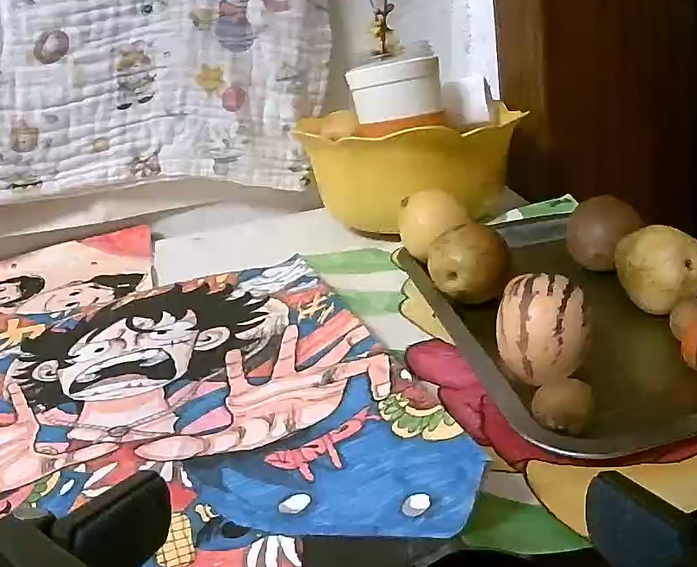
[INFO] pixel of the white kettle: white kettle not visible
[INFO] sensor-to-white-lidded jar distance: 52.1 cm
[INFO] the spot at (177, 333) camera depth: 41.6 cm
